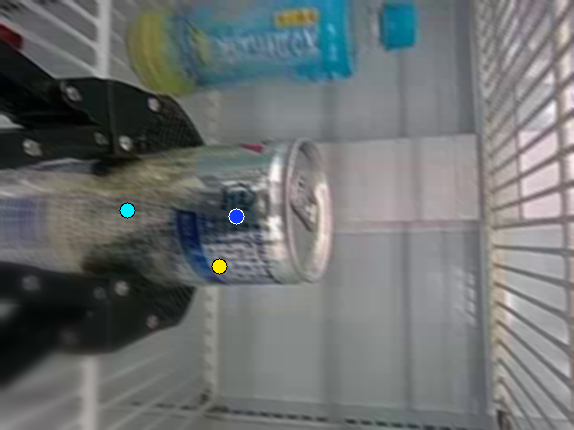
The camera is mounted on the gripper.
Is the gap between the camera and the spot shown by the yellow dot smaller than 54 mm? no
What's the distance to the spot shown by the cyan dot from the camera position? 134 mm
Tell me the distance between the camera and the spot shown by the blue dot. 123 mm
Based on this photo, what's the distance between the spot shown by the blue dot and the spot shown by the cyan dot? 38 mm
